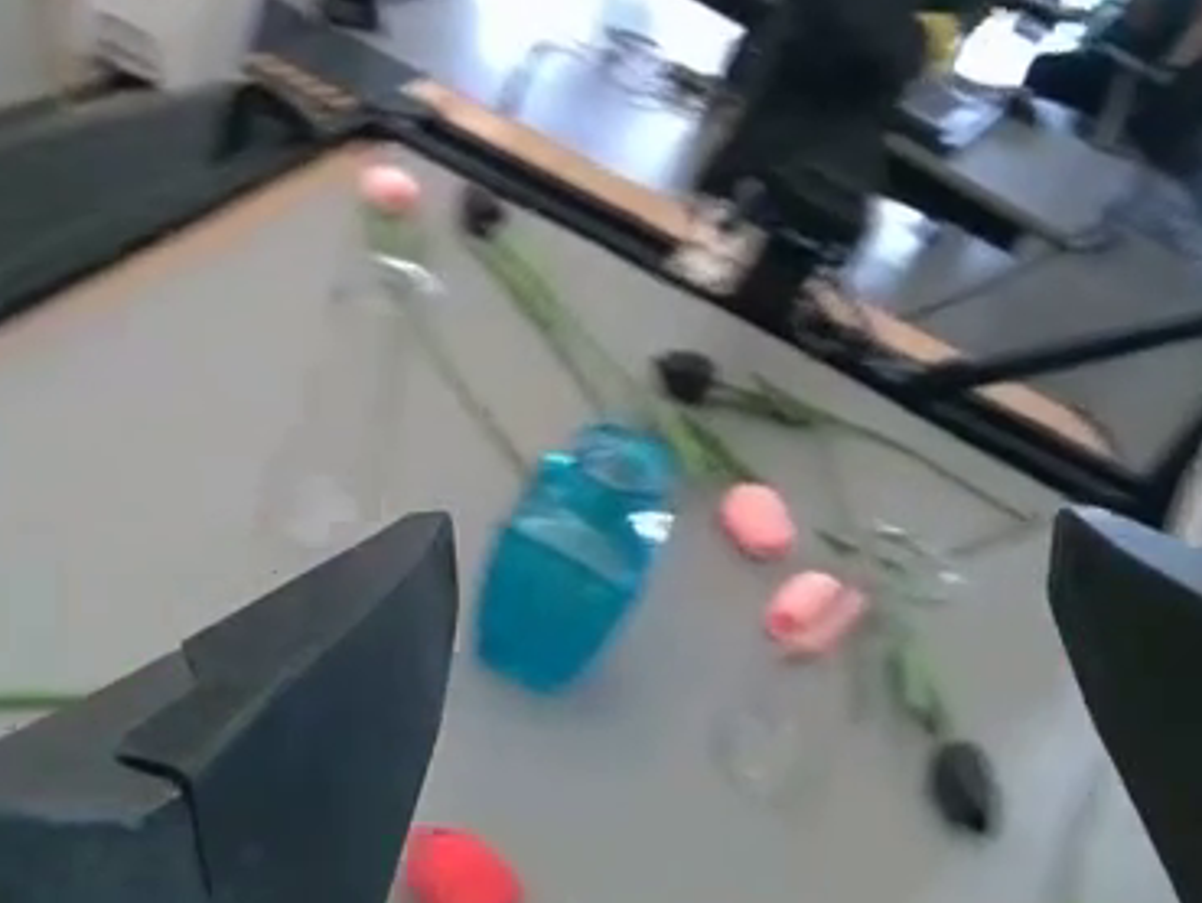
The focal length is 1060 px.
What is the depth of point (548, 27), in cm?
385.0
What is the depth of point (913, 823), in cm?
52.7
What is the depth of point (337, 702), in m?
0.08
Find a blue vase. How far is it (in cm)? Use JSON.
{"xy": [587, 529], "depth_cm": 44.4}
